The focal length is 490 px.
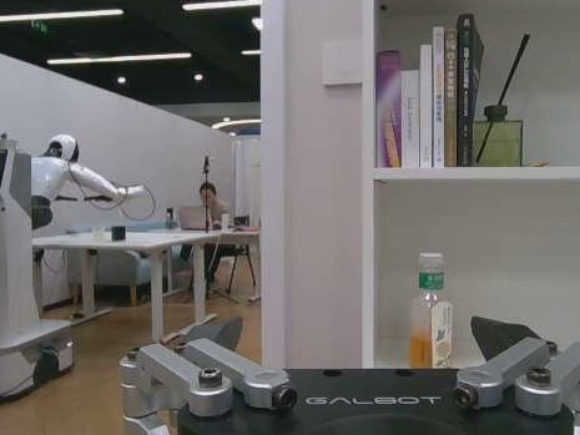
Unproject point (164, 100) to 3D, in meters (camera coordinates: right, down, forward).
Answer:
(-1.714, -1.604, 6.865)

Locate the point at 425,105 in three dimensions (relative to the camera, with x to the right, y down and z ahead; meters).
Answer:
(0.225, -0.187, 0.804)

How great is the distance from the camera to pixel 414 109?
81.5 centimetres

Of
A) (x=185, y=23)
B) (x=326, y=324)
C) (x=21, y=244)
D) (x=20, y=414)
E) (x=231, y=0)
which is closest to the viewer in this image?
(x=326, y=324)

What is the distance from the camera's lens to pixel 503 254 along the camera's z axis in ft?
3.146

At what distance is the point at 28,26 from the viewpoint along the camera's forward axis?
7.156m

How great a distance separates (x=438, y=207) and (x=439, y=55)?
31.6 centimetres

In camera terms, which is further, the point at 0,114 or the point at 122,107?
the point at 122,107

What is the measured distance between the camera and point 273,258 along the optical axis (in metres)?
1.069

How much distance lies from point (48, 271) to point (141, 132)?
2009 mm

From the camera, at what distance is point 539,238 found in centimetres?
94.1

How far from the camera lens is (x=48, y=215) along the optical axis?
287.6 cm

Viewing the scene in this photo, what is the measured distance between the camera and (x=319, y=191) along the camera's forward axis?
105.4 centimetres

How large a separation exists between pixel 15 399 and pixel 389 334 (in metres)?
2.338

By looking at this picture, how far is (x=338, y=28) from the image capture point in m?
1.031

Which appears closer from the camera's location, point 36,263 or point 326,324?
point 326,324

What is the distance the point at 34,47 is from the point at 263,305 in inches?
283.57

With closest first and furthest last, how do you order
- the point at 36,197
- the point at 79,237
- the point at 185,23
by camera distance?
1. the point at 36,197
2. the point at 79,237
3. the point at 185,23

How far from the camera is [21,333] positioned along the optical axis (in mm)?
2647

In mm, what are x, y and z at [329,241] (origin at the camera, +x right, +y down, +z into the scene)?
(85, 50, 1054)

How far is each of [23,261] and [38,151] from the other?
1.915 m

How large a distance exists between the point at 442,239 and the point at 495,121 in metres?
0.265

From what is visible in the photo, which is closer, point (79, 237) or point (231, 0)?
point (79, 237)
